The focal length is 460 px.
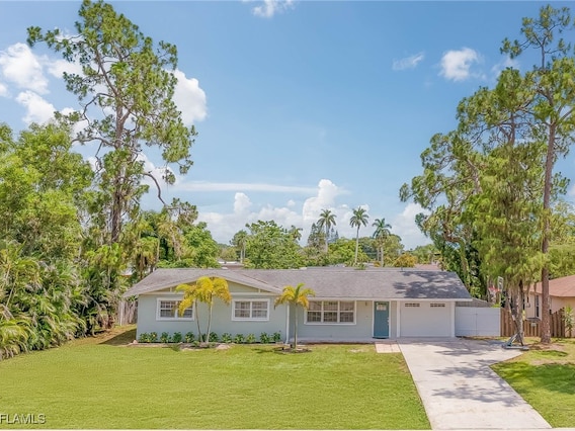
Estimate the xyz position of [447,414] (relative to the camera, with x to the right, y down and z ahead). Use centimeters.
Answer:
(368, 456, 1051)

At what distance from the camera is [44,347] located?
1995cm

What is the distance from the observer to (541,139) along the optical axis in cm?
2160

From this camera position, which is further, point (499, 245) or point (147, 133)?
point (147, 133)

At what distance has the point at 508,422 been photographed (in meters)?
9.86

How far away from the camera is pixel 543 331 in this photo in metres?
19.9

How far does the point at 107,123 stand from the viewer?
26514 mm

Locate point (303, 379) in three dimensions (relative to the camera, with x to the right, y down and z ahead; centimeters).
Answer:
(47, 490, 1376)

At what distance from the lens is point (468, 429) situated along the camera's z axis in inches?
375

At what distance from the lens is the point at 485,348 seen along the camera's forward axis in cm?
1893

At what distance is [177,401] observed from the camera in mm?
11615

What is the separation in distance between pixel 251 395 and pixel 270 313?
29.5 feet

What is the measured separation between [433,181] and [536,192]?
5.48 meters

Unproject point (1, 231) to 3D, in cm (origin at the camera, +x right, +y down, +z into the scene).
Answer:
(-1272, 70, 2094)

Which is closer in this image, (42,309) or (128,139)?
(42,309)

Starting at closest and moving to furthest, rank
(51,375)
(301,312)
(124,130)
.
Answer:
(51,375) → (301,312) → (124,130)

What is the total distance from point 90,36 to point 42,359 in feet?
55.1

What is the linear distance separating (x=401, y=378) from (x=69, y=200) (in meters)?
17.1

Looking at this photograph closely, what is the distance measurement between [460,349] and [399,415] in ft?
31.2

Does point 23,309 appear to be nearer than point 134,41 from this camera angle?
Yes

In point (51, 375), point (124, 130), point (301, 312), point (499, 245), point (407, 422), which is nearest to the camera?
point (407, 422)

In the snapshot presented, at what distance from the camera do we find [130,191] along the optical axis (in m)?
26.3

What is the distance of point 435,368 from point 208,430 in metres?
8.67
